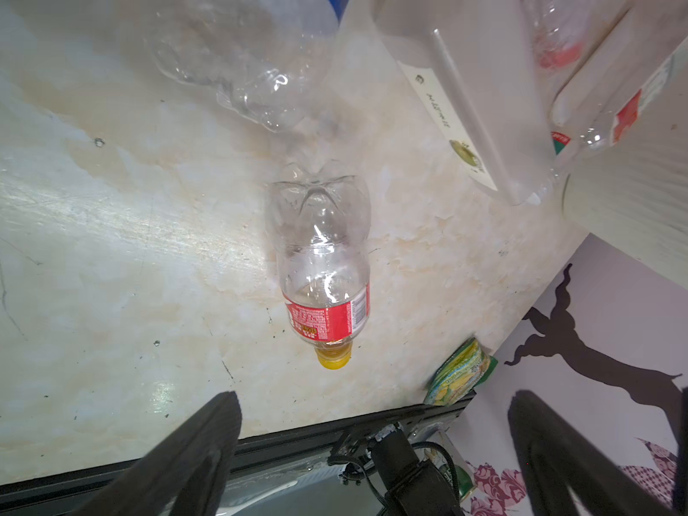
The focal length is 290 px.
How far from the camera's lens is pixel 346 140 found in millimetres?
193

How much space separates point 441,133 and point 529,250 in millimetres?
298

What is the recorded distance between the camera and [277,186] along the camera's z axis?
17.0 cm

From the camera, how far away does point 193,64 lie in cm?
13.9

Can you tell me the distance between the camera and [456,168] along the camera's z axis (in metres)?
0.25

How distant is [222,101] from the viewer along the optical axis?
0.499 ft

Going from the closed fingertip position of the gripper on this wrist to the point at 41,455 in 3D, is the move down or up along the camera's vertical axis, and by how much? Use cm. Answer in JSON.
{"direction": "down", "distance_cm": 7.4}

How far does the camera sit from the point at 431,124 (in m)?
0.22

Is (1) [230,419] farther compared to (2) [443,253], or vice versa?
(2) [443,253]

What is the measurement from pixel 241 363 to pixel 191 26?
0.22 m

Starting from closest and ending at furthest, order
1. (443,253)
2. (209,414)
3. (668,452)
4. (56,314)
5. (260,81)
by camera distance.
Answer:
(209,414), (260,81), (56,314), (443,253), (668,452)

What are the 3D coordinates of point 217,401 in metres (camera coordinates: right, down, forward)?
(-0.036, 0.039, 0.091)

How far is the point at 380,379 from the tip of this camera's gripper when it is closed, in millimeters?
329

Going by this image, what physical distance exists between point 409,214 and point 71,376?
256 mm

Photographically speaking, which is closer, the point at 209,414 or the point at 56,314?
the point at 209,414

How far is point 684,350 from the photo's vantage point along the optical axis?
43.9cm

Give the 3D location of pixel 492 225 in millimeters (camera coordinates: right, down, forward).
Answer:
(182, -38, 332)

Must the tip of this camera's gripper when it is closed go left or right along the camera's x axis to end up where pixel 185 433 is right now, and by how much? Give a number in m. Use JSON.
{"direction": "left", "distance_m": 0.048}

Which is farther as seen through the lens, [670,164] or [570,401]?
[570,401]

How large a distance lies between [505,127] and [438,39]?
0.267 ft

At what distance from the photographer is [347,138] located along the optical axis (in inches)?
7.59

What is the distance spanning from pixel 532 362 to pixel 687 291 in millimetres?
291

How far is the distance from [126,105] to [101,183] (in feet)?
0.12

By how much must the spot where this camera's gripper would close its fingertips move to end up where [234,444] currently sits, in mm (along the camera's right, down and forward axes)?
(-44, 10, 5)

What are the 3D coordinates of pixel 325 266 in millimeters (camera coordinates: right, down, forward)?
(-9, 4, 169)

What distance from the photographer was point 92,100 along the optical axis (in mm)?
133

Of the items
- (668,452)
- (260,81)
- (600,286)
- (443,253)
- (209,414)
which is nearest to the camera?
(209,414)
